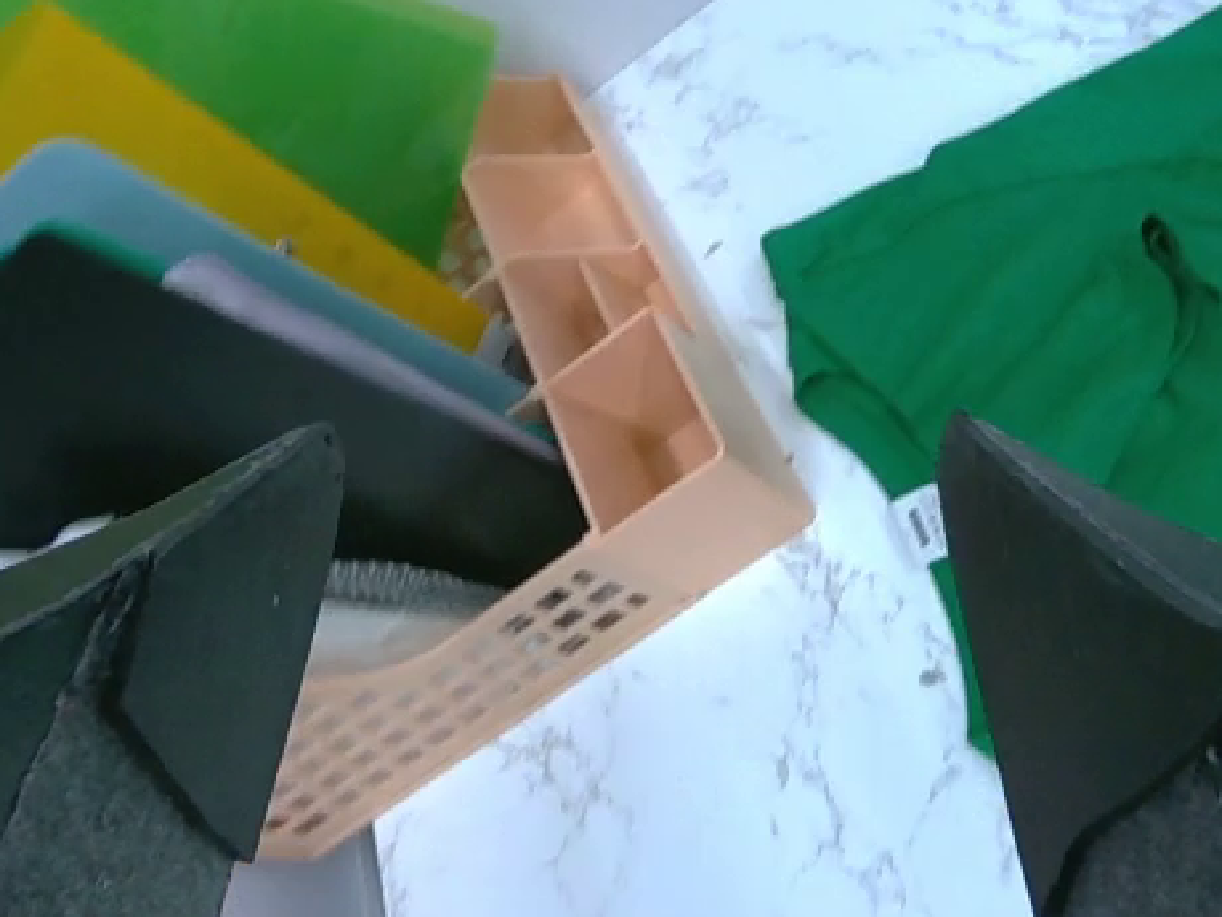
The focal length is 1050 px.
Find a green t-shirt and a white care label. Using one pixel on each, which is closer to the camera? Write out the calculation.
Green t-shirt: pixel (1196, 275), depth ≈ 39.0 cm
White care label: pixel (917, 514), depth ≈ 43.7 cm
Depths: 39.0 < 43.7
Answer: green t-shirt
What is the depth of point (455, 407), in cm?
39.0
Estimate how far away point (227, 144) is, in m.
0.370
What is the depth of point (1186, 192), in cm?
42.4
